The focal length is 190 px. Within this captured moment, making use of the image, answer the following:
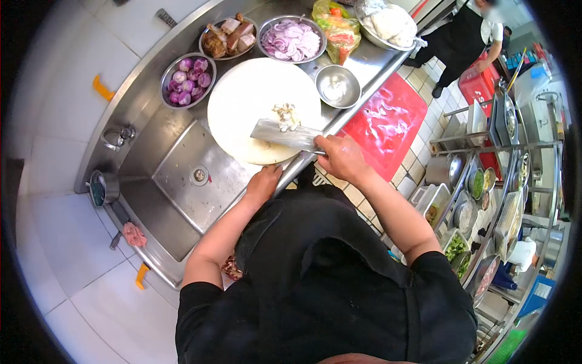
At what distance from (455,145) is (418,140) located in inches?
17.21

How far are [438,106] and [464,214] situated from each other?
1.380 meters

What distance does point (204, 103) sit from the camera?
592mm

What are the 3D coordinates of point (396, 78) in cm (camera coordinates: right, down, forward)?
(67.9, -61.1, 96.8)

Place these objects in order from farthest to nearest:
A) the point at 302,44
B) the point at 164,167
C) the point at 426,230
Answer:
the point at 164,167
the point at 302,44
the point at 426,230

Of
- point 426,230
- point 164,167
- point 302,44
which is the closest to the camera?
point 426,230

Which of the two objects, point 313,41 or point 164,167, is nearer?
point 313,41

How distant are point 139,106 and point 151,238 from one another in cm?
58.1

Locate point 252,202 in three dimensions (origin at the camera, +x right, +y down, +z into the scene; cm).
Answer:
(-10.9, 8.3, 50.9)

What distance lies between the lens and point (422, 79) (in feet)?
5.139

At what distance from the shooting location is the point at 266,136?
51.5cm

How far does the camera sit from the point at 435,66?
5.183ft

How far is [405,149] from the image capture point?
0.969m

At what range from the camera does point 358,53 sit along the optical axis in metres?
0.675

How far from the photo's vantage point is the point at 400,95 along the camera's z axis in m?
0.962

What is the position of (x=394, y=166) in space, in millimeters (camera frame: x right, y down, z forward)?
(587, -30, 955)

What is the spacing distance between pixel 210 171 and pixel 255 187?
0.561m

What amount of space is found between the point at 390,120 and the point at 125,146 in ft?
4.481

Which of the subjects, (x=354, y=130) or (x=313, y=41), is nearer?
(x=313, y=41)

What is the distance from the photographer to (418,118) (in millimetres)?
962

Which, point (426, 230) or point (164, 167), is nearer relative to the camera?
point (426, 230)

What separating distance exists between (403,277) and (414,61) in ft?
7.639

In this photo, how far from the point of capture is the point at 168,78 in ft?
1.751
